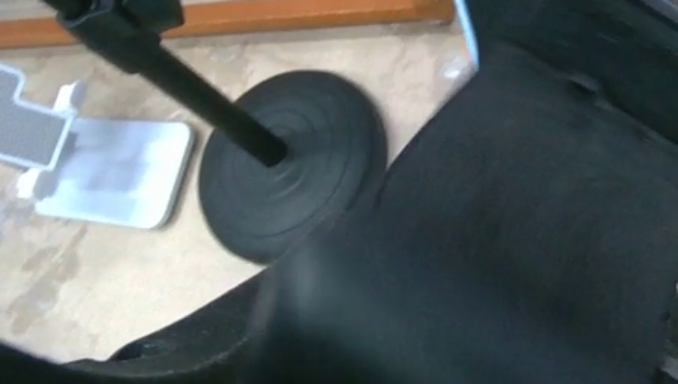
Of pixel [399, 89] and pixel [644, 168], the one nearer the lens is pixel [644, 168].
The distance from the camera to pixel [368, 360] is 7cm.
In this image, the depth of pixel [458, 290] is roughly 7cm.
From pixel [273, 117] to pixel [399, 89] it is 7cm.
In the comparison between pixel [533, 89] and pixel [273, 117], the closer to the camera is pixel [533, 89].
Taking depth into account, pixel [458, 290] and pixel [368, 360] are 1cm apart.
